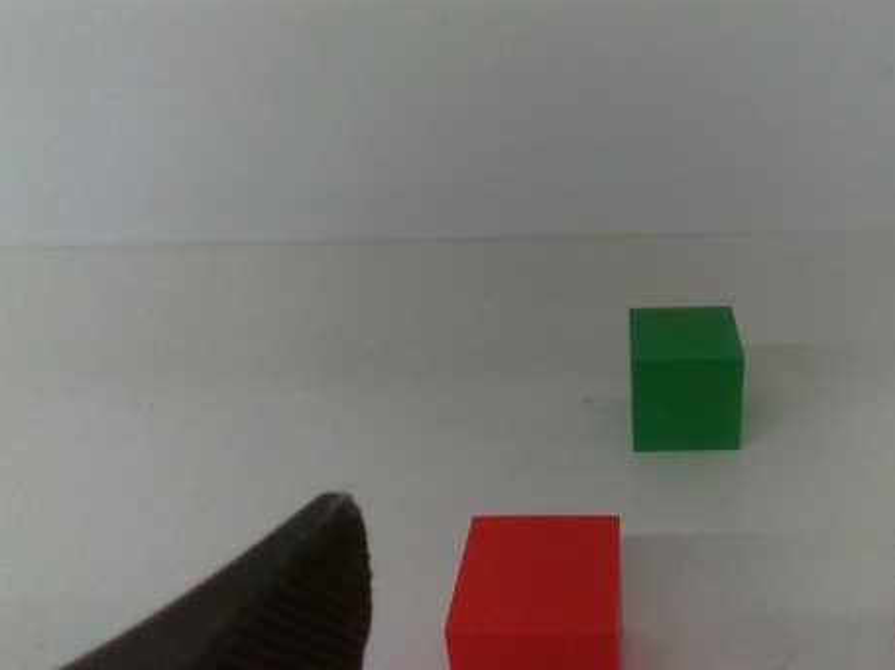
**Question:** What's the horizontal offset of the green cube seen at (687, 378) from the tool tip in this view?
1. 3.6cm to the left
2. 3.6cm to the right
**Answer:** 2

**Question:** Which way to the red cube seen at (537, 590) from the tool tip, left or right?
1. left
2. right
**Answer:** 1

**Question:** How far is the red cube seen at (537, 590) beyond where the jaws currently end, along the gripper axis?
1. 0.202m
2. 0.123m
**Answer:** 2

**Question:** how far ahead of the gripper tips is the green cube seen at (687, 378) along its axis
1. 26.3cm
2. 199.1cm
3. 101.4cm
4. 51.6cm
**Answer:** 1

